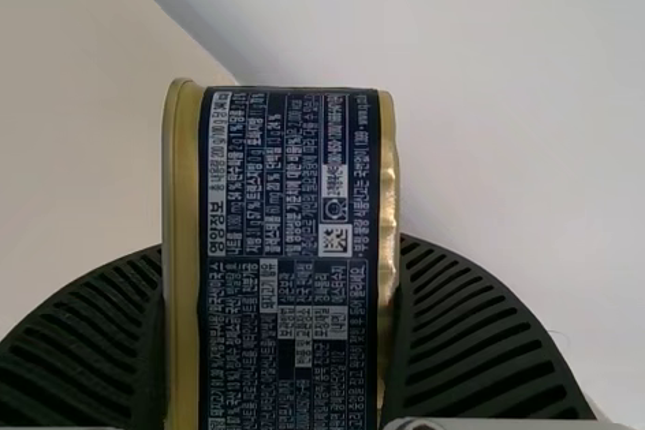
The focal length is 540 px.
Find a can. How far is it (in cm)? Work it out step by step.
Position in the image: (282, 176)
Edges: (164, 285), (395, 285)
Apparent span = 395 - 164 = 231 px
Actual span: about 4.5 cm
Depth = focal length * actual span / apparent span = 540 * 4.5 / 231 = 10.5 cm
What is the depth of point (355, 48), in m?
0.622
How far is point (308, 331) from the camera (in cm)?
10.5
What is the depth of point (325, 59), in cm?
63.7
